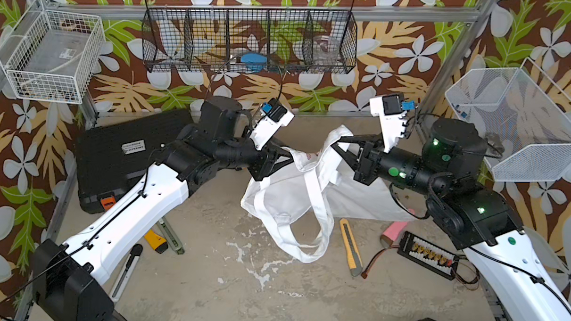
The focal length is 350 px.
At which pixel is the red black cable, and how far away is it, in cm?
(376, 255), 90.9 cm
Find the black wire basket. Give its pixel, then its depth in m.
(293, 35), 0.993 m
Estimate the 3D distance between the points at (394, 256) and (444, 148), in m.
0.542
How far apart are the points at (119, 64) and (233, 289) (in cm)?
76.6
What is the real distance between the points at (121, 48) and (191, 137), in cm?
62.4
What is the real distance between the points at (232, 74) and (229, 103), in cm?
58.7
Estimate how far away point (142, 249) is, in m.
0.916
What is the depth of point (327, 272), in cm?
88.4
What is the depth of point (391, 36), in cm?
102.4
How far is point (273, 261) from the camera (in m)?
0.903
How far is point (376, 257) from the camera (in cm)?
90.7
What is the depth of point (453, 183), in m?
0.479
